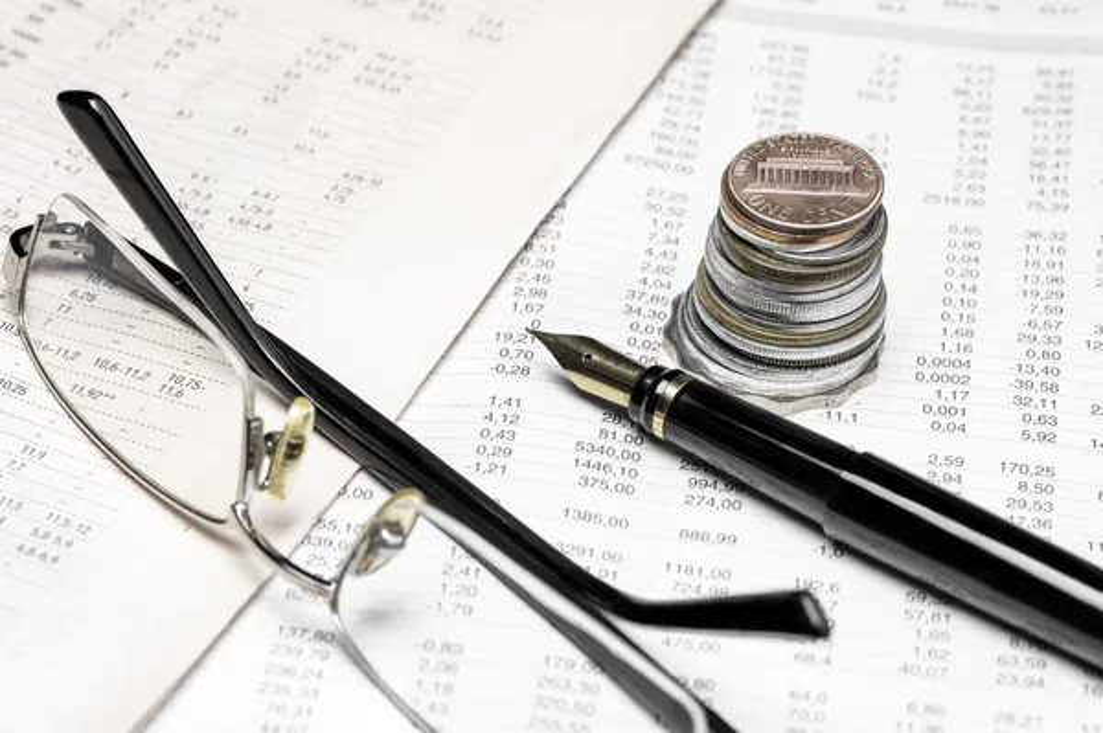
In this image, which is closer: the spot at pixel (x=921, y=623) or the spot at pixel (x=607, y=309)? Answer in a sentence. Answer: The spot at pixel (x=921, y=623) is in front.
Compute the depth of the silver coin near (x=771, y=377) in camera coordinates. Answer in a sentence. Answer: The camera is 26.9 centimeters from the silver coin near (x=771, y=377).
What's the depth of the eyeglass lens near (x=133, y=362) in this frame? Tell me briefly. Answer: Roughly 27.0 centimeters from the viewpoint.
